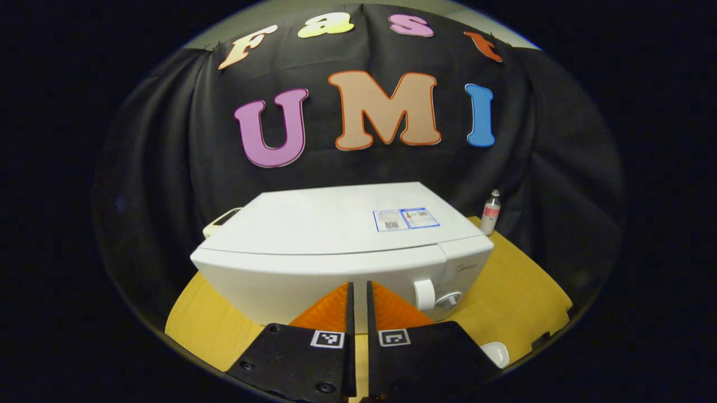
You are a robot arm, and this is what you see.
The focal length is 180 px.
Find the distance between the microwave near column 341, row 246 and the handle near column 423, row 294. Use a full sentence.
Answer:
The straight-line distance between the microwave near column 341, row 246 and the handle near column 423, row 294 is 10.6 cm.
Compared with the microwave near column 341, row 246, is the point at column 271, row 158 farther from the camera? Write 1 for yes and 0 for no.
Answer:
1
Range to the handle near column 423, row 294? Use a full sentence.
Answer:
The handle near column 423, row 294 lies at roughly 15.4 cm from the camera.
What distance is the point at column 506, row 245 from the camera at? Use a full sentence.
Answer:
The camera depth at the point at column 506, row 245 is 44.0 cm.
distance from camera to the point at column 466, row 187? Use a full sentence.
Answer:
The camera's distance to the point at column 466, row 187 comes out to 57.7 cm.
